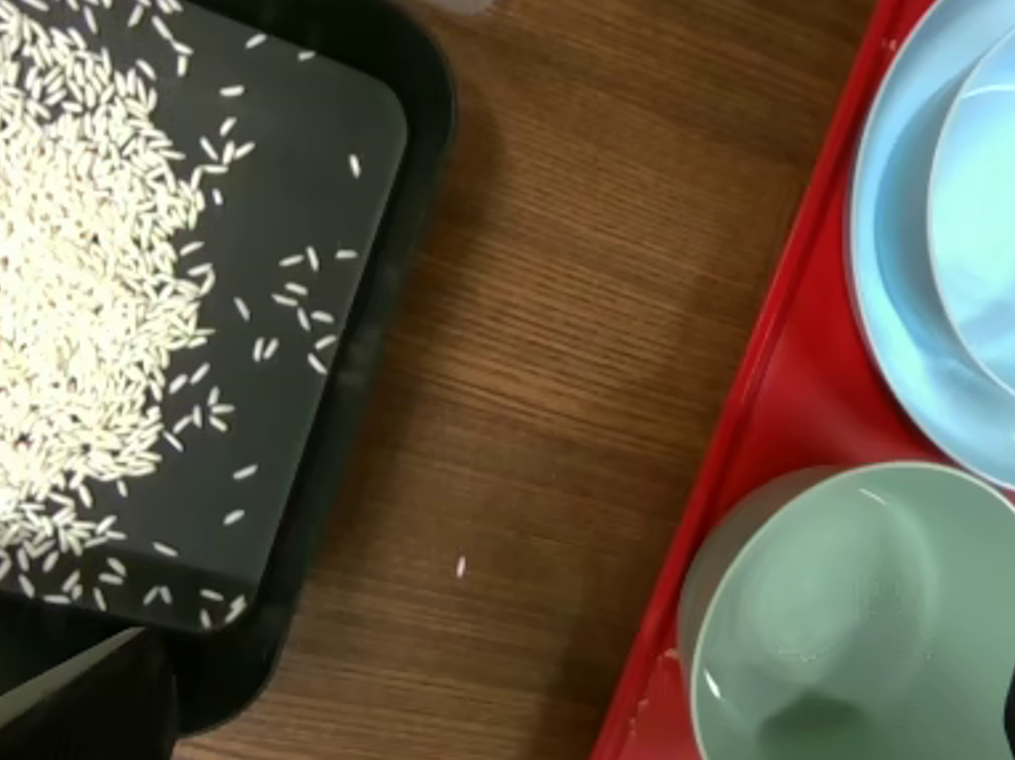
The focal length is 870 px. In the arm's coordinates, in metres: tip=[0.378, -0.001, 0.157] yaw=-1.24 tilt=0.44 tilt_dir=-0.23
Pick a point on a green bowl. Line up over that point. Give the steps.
Green bowl: pixel (867, 593)
Where the gripper would land: (459, 433)
Error right in the picture ≈ 0.137 m
Error up in the picture ≈ -0.059 m
Picture right, in the arm's axes = (cos(yaw), sin(yaw)) = (cos(-1.24), sin(-1.24)) = (0.325, -0.946)
Picture up, in the arm's axes = (-sin(yaw), cos(yaw)) = (0.946, 0.325)
Move = error right * picture right + error up * picture up = 0.137 * (0.325, -0.946) + (-0.059) * (0.946, 0.325) = (-0.011, -0.149) m
Goal = tip + move = (0.378, -0.001) + (-0.011, -0.149) = (0.367, -0.150) m
Distance to move = sqrt((-0.011)^2 + (-0.149)^2) = 0.149 m
Lined up before the move (within 0.02 m)? 0.149 >= 0.02, so no
